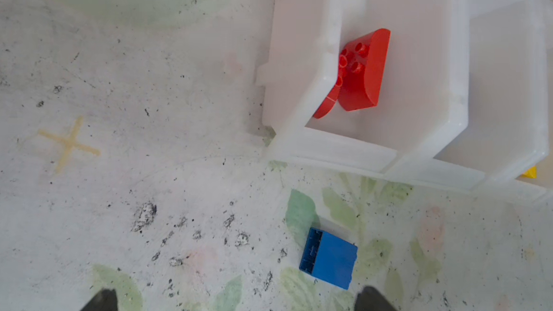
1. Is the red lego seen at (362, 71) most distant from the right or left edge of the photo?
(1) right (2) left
(2) left
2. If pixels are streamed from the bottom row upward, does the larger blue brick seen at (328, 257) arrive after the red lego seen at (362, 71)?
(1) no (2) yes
(1) no
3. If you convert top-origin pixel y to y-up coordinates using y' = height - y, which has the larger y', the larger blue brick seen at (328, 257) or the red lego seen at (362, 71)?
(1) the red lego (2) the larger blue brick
(1) the red lego
